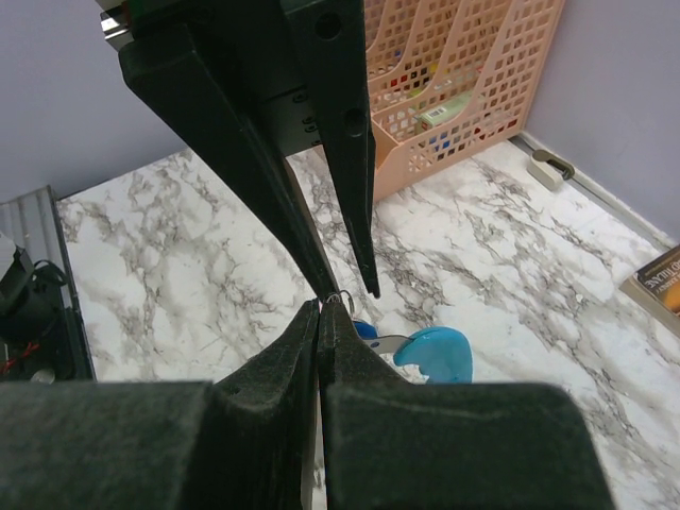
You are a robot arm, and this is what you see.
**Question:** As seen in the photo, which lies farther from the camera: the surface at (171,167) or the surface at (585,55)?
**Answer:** The surface at (171,167)

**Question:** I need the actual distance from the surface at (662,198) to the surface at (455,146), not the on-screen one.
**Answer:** 29.0 cm

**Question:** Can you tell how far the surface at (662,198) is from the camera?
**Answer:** 56.2 cm

